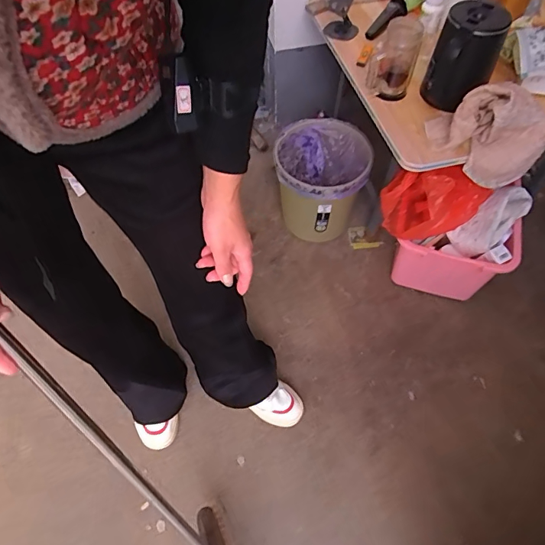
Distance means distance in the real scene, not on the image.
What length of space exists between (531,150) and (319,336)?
644 mm

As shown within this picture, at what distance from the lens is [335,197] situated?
1100 millimetres

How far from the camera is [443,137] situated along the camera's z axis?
849mm

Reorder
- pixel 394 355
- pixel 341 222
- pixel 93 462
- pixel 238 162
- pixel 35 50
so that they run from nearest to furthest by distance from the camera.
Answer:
pixel 35 50, pixel 238 162, pixel 93 462, pixel 394 355, pixel 341 222

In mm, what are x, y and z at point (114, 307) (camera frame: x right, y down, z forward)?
(-339, 75, 911)

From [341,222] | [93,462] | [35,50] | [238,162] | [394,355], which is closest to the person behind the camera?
[35,50]

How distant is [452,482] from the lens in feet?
3.123

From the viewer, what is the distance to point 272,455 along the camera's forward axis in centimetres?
99.2

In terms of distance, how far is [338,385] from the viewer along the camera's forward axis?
107.2cm

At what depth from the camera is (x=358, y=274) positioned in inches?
48.94

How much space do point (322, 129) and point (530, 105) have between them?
1.790 feet

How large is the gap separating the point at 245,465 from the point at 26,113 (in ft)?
2.989

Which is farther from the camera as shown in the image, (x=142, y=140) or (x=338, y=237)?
(x=338, y=237)

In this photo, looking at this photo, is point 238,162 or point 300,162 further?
point 300,162

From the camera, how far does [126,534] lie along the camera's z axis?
0.923 meters

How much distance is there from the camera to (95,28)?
0.801 feet

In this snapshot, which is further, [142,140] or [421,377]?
[421,377]

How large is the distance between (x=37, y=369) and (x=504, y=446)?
1000 mm

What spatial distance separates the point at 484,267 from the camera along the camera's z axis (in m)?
1.011

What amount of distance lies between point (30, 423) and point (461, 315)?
115.1cm

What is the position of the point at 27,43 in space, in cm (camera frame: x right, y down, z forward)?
(-12.5, -11.7, 21.5)

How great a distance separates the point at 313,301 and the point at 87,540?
769mm

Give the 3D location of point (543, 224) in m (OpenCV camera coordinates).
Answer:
(0.831, -0.148, 1.300)
